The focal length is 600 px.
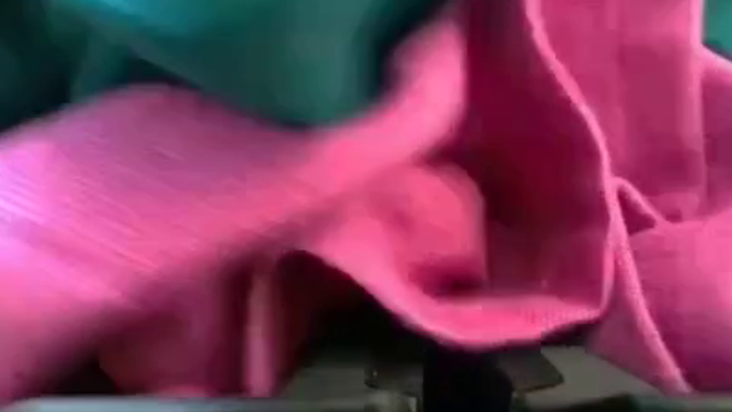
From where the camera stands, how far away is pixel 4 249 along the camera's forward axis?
0.071 m

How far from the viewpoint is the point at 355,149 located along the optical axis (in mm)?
76

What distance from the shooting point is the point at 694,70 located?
91 millimetres

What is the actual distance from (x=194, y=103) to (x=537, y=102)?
4.8cm

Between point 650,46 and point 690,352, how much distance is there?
4.6 centimetres

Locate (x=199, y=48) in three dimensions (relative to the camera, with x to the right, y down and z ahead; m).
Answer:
(-0.021, -0.020, 0.073)

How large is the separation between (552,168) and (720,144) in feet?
0.106

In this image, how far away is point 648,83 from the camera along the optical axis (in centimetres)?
9.2

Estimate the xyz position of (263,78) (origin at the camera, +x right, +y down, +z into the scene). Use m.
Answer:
(-0.013, -0.016, 0.075)

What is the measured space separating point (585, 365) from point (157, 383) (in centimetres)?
5.3

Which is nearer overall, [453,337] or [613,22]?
[453,337]

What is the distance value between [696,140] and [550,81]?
0.029 meters

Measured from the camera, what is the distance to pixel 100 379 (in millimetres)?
80

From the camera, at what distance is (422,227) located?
8.2 centimetres

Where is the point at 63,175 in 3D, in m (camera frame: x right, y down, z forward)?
(-0.038, -0.004, 0.074)

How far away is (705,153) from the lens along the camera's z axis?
95 mm

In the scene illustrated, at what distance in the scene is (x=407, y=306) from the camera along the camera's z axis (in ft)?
0.245

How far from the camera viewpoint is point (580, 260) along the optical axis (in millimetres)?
83
